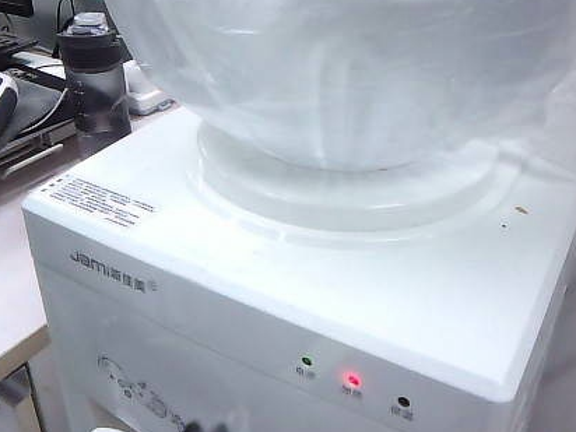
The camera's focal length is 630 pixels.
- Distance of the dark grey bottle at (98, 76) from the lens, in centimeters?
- 74.1 centimeters
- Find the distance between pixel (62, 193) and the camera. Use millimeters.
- 390 millimeters
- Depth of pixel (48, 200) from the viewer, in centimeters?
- 38.4 centimeters
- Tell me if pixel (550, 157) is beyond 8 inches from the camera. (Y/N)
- Y
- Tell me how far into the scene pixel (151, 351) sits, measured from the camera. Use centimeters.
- 37.6 centimeters
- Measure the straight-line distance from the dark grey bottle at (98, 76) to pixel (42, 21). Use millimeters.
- 476 millimeters
